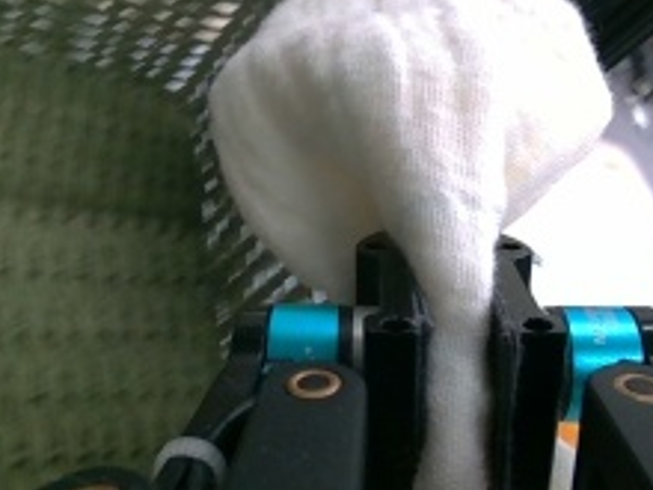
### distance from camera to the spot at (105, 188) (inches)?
11.8 inches

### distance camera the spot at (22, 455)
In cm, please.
22.7 centimeters

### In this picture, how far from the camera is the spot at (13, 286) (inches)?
10.1 inches

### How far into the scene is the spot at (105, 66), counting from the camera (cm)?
32.9 centimeters

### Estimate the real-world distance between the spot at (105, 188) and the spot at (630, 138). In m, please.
2.930 meters

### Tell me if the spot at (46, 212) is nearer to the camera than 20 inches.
Yes

